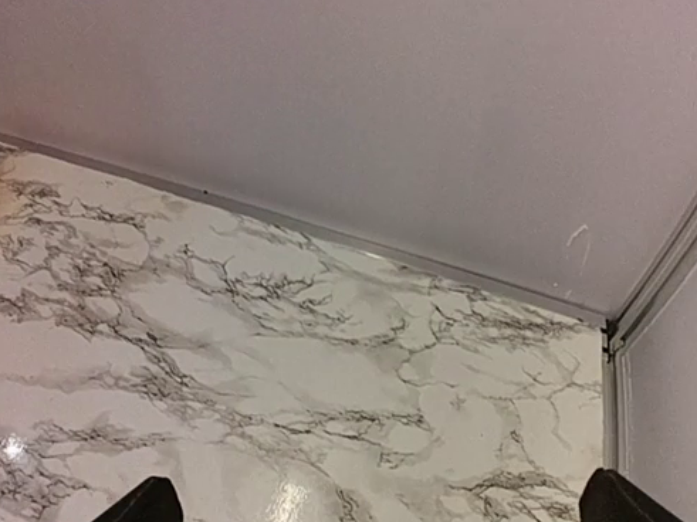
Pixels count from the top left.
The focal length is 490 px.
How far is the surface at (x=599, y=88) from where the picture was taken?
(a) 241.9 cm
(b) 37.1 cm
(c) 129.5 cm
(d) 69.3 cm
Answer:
b
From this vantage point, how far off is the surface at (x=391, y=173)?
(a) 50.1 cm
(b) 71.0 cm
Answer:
a
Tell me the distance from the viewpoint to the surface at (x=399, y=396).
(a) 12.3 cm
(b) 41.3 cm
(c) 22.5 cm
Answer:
b
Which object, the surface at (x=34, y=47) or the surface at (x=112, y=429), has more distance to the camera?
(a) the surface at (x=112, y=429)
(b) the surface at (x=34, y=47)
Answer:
b
